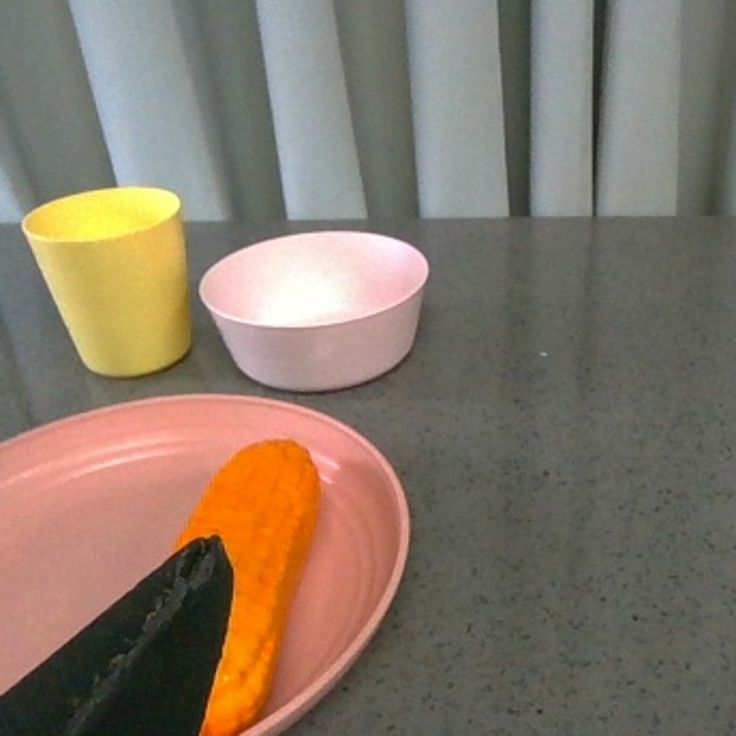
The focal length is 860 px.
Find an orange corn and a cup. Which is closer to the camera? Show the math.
Orange corn: pixel (262, 497), depth ≈ 30.6 cm
Cup: pixel (105, 244), depth ≈ 40.3 cm
Compare the depths: 30.6 < 40.3
Closer to the camera: orange corn
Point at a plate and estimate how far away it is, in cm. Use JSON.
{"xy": [20, 544], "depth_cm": 33.3}
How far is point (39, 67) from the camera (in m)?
0.622
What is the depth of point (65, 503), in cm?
35.2
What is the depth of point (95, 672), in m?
0.074
